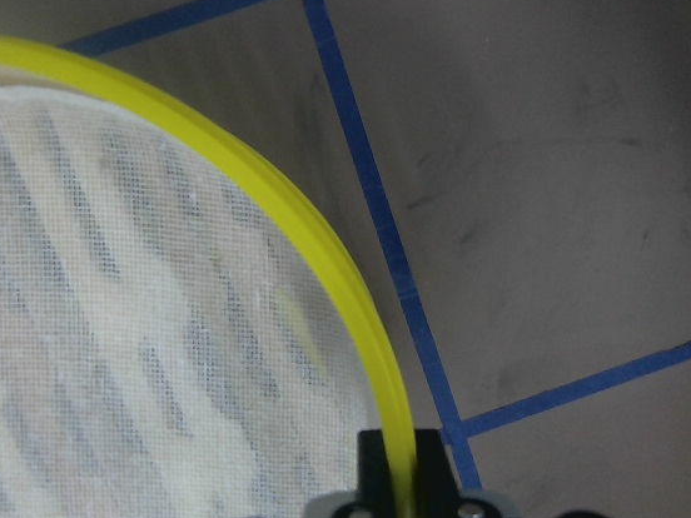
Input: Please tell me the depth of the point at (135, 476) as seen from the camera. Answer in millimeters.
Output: About 236 mm.
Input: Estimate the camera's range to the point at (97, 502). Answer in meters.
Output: Maybe 0.237 m.
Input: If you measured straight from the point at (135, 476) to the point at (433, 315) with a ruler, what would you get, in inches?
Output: Just about 6.0 in.
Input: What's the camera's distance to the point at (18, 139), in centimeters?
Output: 19.2 cm.
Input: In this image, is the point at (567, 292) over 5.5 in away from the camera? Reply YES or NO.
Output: YES.
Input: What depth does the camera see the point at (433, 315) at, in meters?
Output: Close to 0.292 m.
